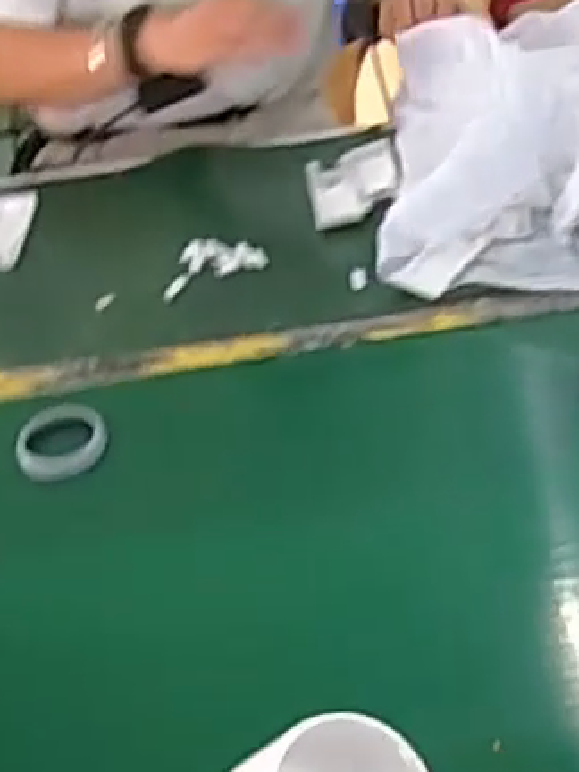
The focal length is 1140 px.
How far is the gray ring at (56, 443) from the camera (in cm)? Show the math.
Edges: (14, 443), (108, 443)
Actual size ≈ 6.5 cm
Apparent size = 108 - 14 = 94 px
Distance = focal length × actual size / apparent size = 1140 × 6.5 / 94 = 78.8 cm
